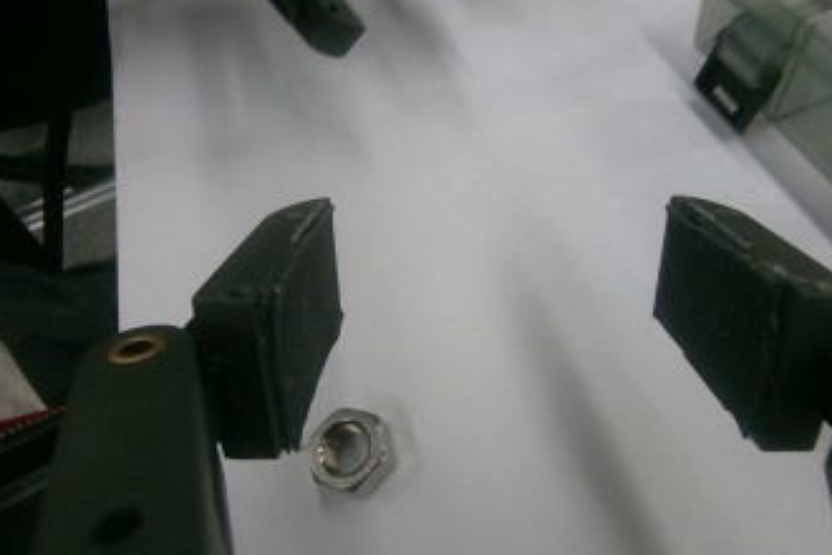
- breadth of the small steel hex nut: 0.02m
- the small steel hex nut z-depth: 0.16m
